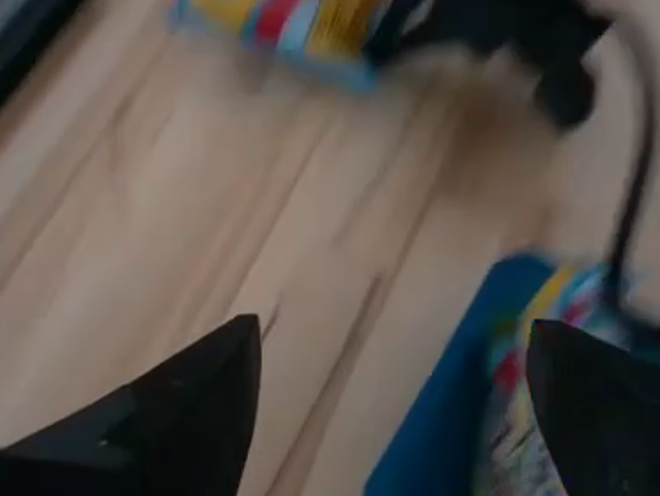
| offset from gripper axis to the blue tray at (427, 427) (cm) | 2.5 to the right and 11.4 down |
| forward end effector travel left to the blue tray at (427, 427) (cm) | 12.4 |
